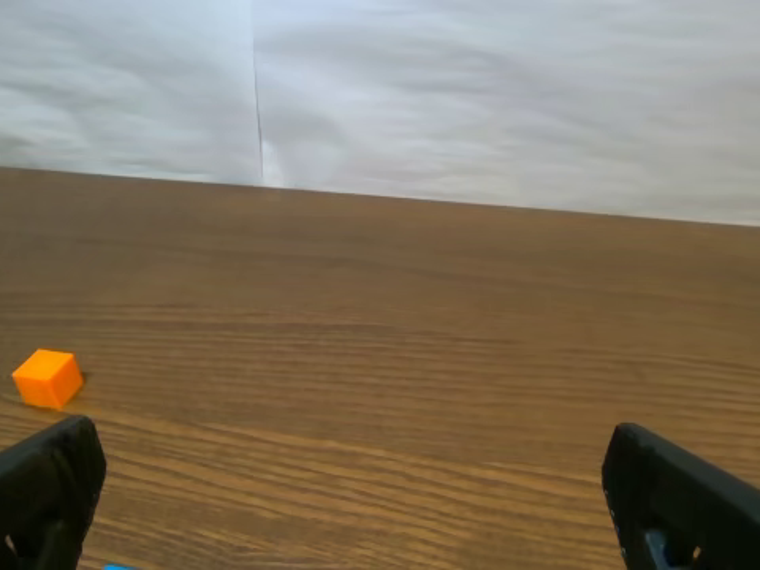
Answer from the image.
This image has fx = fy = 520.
### Please say if the orange cube located at 46,377 is on the left or right of the tool. Reply in plain English.
For the orange cube located at 46,377, it's left.

### If the gripper moves 6 inches in the direction it points, is it still short of the orange cube located at 46,377, or not?
yep

